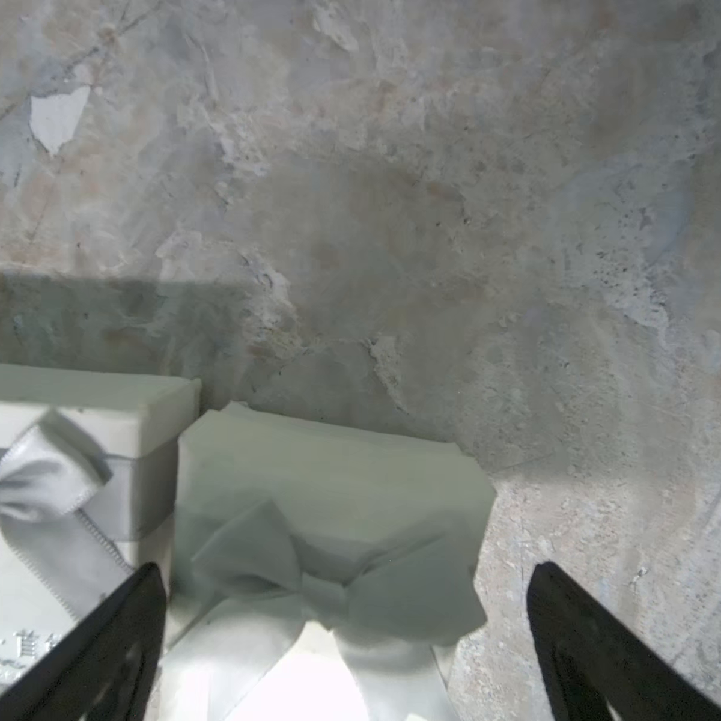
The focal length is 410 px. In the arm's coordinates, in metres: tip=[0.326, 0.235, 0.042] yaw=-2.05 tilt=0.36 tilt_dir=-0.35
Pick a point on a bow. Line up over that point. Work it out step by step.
Bow: at (31, 497)
Spot straight below the gripper: (342, 587)
Offset right in the picture ~ -0.075 m
Offset up in the picture ~ 0.019 m
Picture right, in the arm's axes = (cos(yaw), sin(yaw)) = (cos(-2.05), sin(-2.05)) = (-0.461, -0.887)
Picture up, in the arm's axes = (-sin(yaw), cos(yaw)) = (0.887, -0.461)
Move = offset right * picture right + offset up * picture up = -0.075 * (-0.461, -0.887) + 0.019 * (0.887, -0.461) = (0.051, 0.058) m
Goal = tip + move = (0.326, 0.235) + (0.051, 0.058) = (0.377, 0.293) m
Length of the move = sqrt(0.051**2 + 0.058**2) = 0.077 m
Lined up already (within 0.02 m)? 0.077 >= 0.02, so no
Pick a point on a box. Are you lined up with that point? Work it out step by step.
Box: at (119, 416)
Spot straight below the gripper: (342, 587)
Offset right in the picture ~ -0.053 m
Offset up in the picture ~ 0.037 m
Picture right, in the arm's axes = (cos(yaw), sin(yaw)) = (cos(-2.05), sin(-2.05)) = (-0.461, -0.887)
Picture up, in the arm's axes = (-sin(yaw), cos(yaw)) = (0.887, -0.461)
Move = offset right * picture right + offset up * picture up = -0.053 * (-0.461, -0.887) + 0.037 * (0.887, -0.461) = (0.057, 0.030) m
Goal = tip + move = (0.326, 0.235) + (0.057, 0.030) = (0.383, 0.265) m
Length of the move = sqrt(0.057**2 + 0.030**2) = 0.064 m
Lined up (within 0.02 m)? 0.064 >= 0.02, so no
